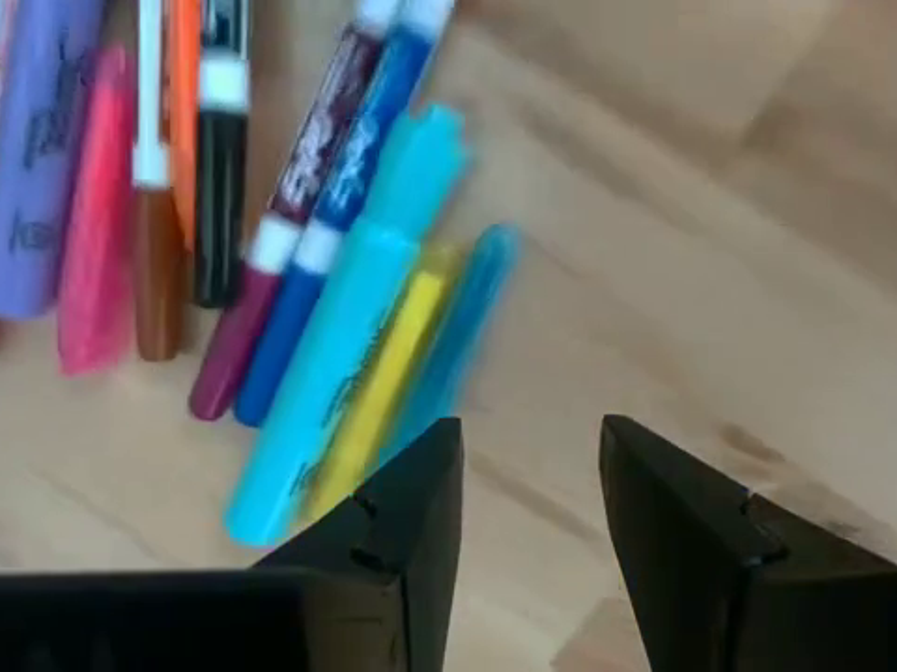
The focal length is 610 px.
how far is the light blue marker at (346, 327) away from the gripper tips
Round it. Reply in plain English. 0.06 meters, roughly.
